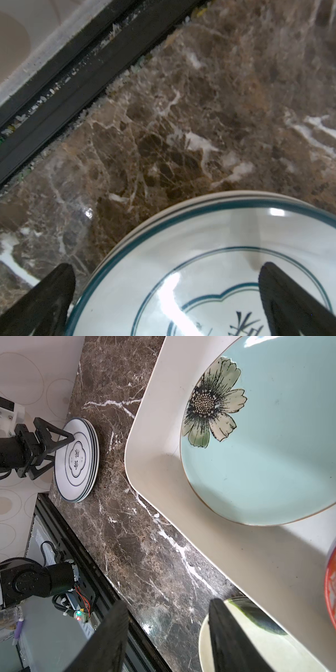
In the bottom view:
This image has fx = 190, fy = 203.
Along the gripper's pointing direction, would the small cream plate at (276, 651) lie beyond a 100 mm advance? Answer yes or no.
No.
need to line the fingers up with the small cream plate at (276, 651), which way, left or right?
right
